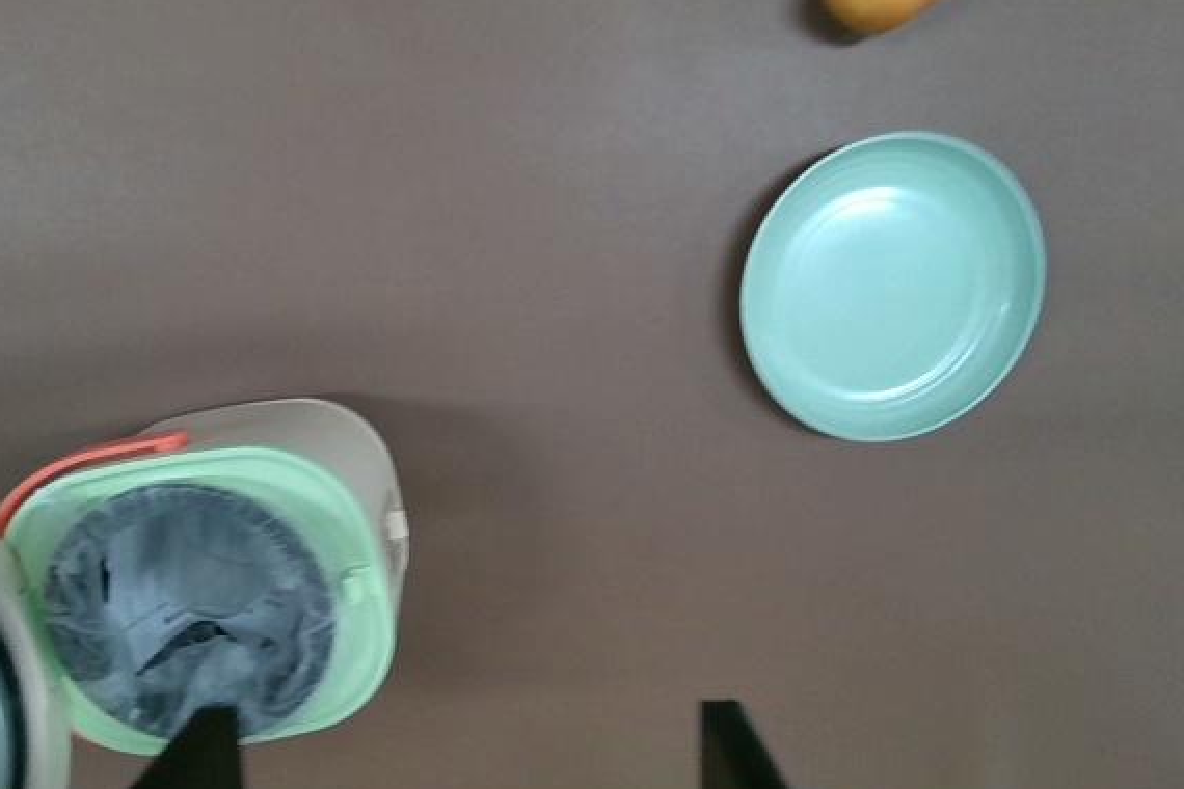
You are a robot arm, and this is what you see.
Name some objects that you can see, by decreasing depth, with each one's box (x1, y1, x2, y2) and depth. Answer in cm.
1. light blue plate: [739, 133, 1045, 440], 53.1 cm
2. gray cloth: [44, 484, 334, 737], 38.3 cm

